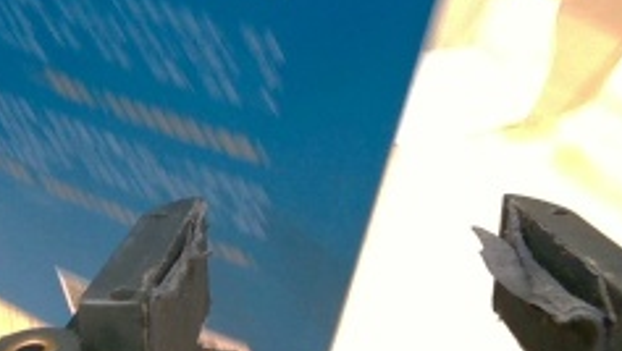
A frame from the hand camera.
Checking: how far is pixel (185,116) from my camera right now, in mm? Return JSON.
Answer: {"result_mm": 126}
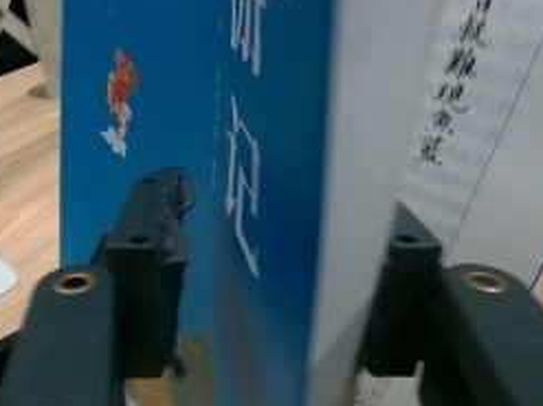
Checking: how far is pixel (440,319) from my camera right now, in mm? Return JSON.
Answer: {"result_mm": 78}
